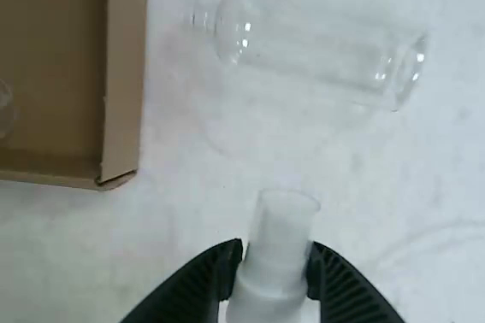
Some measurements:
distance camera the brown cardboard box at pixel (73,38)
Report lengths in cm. Approximately 20.6 centimetres.
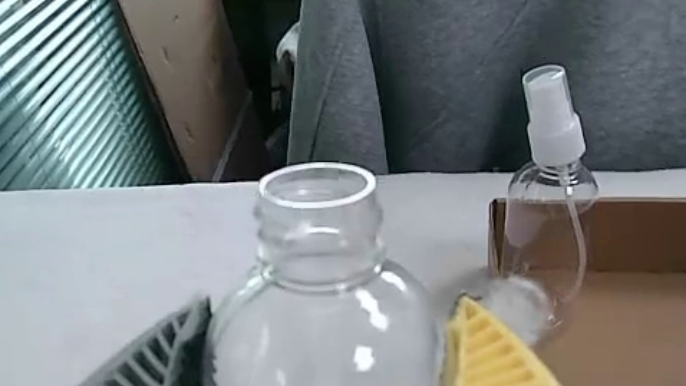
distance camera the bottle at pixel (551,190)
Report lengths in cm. Approximately 30.6 centimetres.
